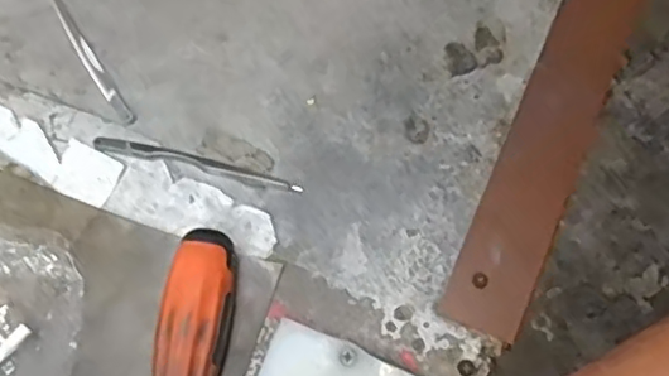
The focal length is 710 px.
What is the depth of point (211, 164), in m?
0.36
